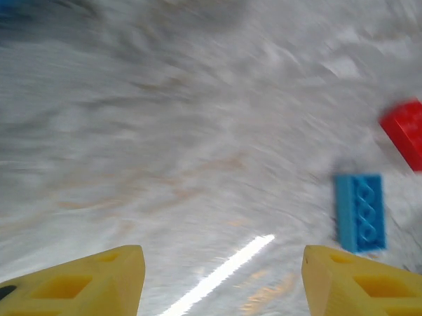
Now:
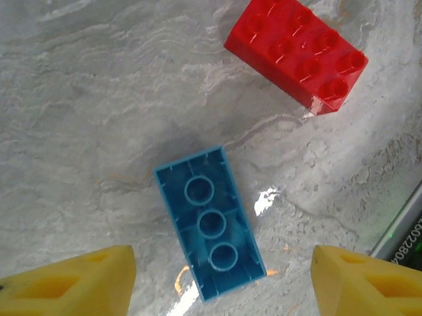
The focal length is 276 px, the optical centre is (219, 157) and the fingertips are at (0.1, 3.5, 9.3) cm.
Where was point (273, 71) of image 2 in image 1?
[404, 143]
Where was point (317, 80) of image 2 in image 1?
out of view
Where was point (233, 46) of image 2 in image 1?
[386, 124]
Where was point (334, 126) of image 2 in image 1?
[421, 182]
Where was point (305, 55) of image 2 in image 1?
out of view
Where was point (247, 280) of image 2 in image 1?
[376, 248]
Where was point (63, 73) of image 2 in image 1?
[301, 112]
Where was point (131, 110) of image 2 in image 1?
[327, 141]
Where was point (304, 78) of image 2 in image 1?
out of view
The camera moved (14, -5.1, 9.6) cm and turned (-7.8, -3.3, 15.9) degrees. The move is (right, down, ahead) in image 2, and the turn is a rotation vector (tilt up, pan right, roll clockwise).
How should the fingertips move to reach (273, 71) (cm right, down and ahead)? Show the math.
Match in image 1: (404, 143)
Lens distortion: small
Corrected for the turn = (404, 143) rotated by (7.8, 3.3, -15.9) degrees = (417, 47)
Shift in x = 417 - 273 = 144 px
Pixels from centre = 417 - 219 = 198 px
Depth = (focal length * move right - pixels from centre * move ahead) / shift = (276 * 14 - 198 * 9.6) / 144 = (3864 - 1900.8) / 144 = 1963.2 / 144 = 13.6 cm
Right of the camera = (x - centre x) * depth / focal length = (273 - 219) * 13.6 / 276 = 2.7 cm
Down from the camera = (y - centre y) * depth / focal length = (71 - 157) * 13.6 / 276 = -4.2 cm
Offset = (right, down, depth) - fingertips = (2.7, -4.2, 13.6) - (0.1, 3.5, 9.3) = (2.6, -7.7, 4.3) cm
Between the fingers? no
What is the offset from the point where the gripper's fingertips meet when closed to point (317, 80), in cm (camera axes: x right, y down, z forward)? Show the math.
Match in image 1: out of view, so can't triangulate
Depth by eye ≈ 12.9 cm
Right of the camera = (x - centre x) * depth / focal length = (317 - 219) * 12.9 / 276 = 4.6 cm
Down from the camera = (y - centre y) * depth / focal length = (80 - 157) * 12.9 / 276 = -3.6 cm
Offset = (right, down, depth) - fingertips = (4.6, -3.6, 12.9) - (0.1, 3.5, 9.3) = (4.5, -7.1, 3.6) cm
Between the fingers? no
